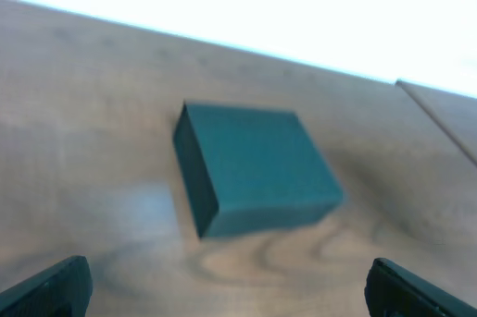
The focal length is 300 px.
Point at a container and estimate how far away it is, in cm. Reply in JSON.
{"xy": [257, 166], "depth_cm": 39.9}
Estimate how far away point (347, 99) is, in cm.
82.8
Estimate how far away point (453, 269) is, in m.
0.54
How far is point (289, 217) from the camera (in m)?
0.42
